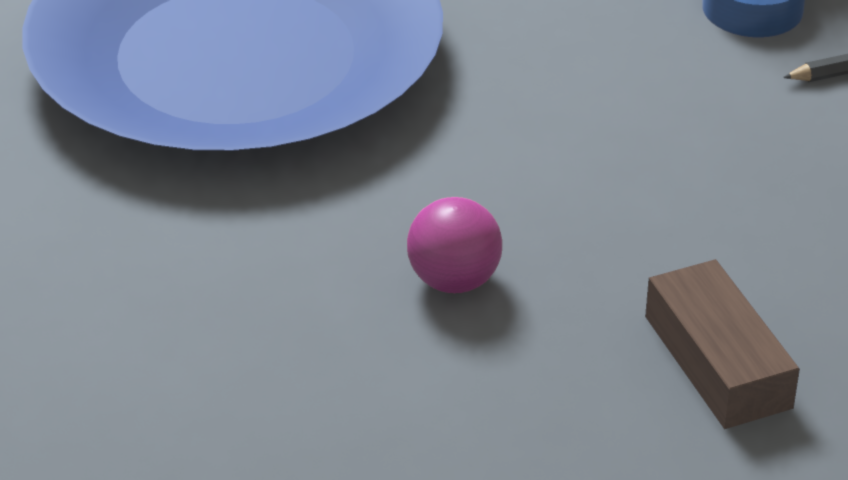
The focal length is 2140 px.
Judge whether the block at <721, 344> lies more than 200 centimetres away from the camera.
No.

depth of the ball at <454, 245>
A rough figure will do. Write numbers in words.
Eighty-seven centimetres.

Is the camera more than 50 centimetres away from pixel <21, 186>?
Yes.

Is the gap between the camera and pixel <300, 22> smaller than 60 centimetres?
No.

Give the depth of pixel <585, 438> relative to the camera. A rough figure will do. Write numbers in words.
Eighty-three centimetres.

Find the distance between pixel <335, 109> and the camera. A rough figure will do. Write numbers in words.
Ninety-seven centimetres.

